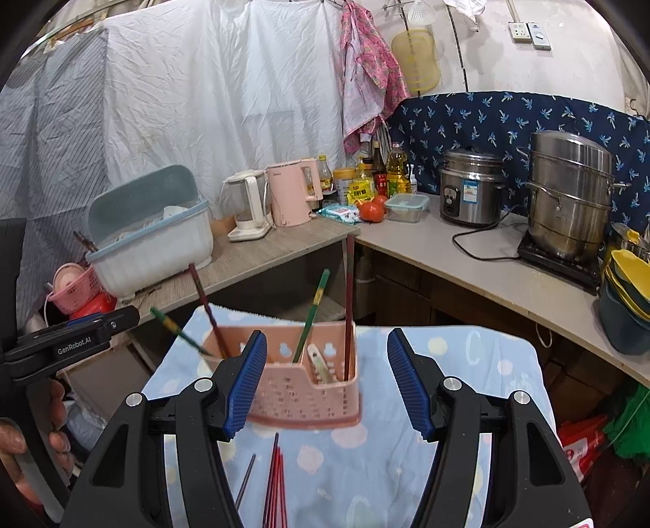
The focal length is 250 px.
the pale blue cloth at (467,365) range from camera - 342 mm
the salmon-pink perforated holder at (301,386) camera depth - 260 mm
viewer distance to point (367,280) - 1028 mm
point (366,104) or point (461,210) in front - point (461,210)
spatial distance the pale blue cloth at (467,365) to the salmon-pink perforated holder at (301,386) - 269 mm
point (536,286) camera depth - 454 mm
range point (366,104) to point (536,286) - 1095 mm
